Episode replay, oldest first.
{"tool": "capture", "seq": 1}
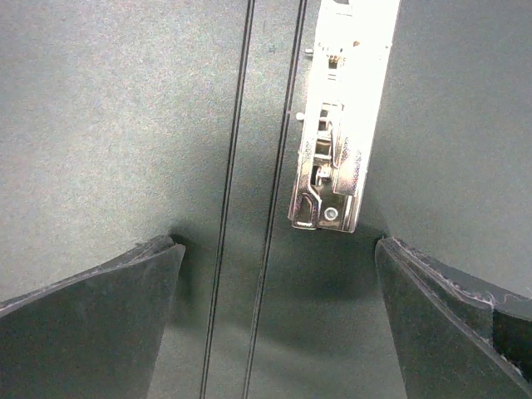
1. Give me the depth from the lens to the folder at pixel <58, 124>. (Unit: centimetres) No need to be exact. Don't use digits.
Fifteen centimetres.
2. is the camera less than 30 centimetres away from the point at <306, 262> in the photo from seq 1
Yes.
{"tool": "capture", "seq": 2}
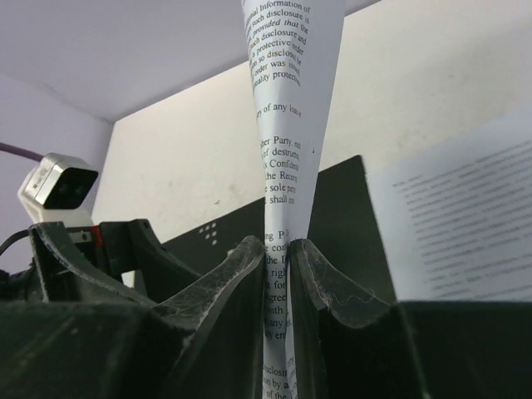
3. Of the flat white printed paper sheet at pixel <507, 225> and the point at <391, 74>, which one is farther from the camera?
The point at <391, 74>.
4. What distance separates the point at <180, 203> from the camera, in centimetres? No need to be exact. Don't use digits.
Sixty-eight centimetres.
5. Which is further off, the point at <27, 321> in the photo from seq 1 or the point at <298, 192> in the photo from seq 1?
The point at <298, 192> in the photo from seq 1.
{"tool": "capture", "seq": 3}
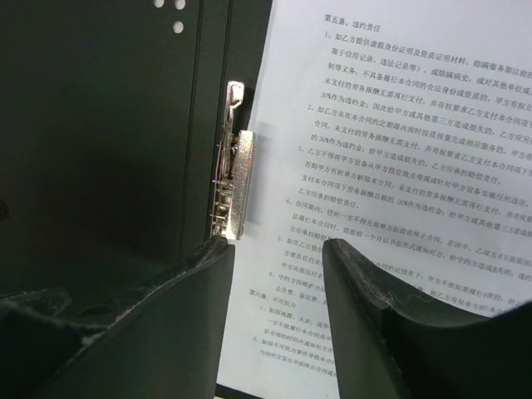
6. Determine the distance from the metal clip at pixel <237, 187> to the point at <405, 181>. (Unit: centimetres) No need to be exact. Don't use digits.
Eleven centimetres.
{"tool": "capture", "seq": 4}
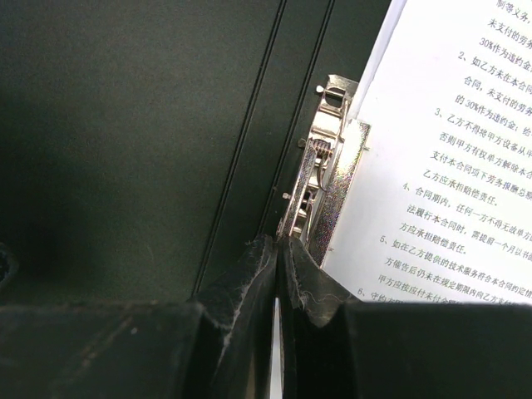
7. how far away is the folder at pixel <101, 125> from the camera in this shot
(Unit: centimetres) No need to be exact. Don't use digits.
Fifteen centimetres.
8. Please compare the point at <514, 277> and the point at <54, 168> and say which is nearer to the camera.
The point at <54, 168>.
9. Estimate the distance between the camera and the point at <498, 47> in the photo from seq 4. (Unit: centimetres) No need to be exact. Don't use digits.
Sixteen centimetres.
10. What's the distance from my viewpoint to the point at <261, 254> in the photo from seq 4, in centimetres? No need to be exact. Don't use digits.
Twelve centimetres.
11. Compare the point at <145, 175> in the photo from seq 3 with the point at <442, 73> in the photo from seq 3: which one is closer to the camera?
The point at <442, 73> in the photo from seq 3.
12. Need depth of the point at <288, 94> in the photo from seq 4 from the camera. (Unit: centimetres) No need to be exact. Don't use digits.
Fifteen centimetres.
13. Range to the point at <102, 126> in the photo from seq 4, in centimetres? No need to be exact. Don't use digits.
Fifteen centimetres.
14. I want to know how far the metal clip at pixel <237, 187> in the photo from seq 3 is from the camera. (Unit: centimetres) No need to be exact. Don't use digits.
Twenty-four centimetres.
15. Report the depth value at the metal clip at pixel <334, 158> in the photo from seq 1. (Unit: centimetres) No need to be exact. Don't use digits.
Fourteen centimetres.
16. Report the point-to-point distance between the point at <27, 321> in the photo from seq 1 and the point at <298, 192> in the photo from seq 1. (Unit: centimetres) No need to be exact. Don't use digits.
Ten centimetres.
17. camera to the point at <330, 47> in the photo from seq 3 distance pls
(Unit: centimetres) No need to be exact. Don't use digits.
Twenty-two centimetres.
